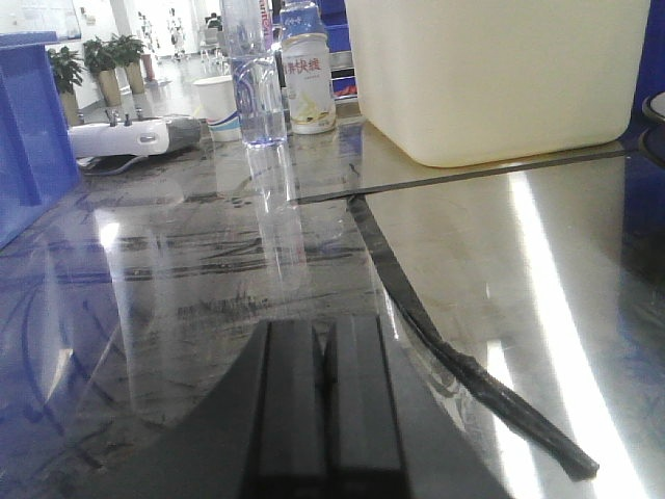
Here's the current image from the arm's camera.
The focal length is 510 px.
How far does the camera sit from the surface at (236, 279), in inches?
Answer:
Approx. 13.7 inches.
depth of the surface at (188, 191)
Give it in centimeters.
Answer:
Approx. 54.1 centimeters.
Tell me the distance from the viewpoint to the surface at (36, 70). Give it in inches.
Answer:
Approx. 20.6 inches.
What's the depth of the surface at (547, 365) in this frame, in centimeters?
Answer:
Approx. 23.3 centimeters.
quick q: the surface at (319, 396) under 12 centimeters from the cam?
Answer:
Yes.
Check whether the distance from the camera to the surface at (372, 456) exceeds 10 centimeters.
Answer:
No.
